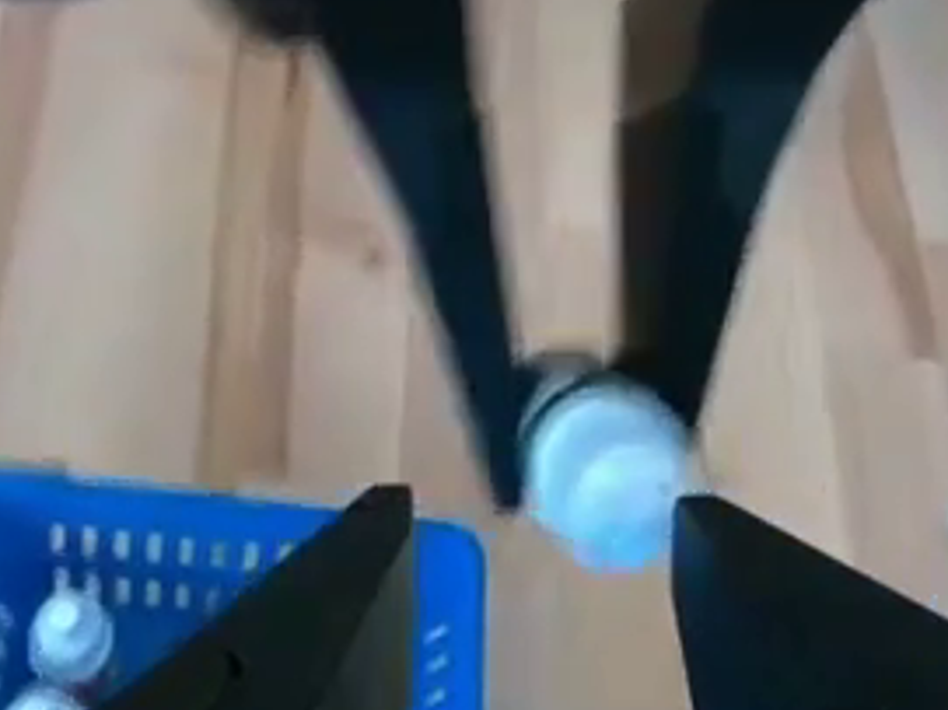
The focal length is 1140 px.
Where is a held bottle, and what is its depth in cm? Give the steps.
Pixel: (592, 459)
Edge pixels: (522, 463), (694, 463)
Size in pixels = 694 - 522 = 172 px
Actual size ≈ 2.0 cm
Depth = focal length * actual size / size in pixels = 1140 * 2.0 / 172 = 13.3 cm
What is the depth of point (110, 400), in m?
0.303
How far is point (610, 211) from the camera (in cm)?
36.7
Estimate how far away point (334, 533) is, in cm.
9.5
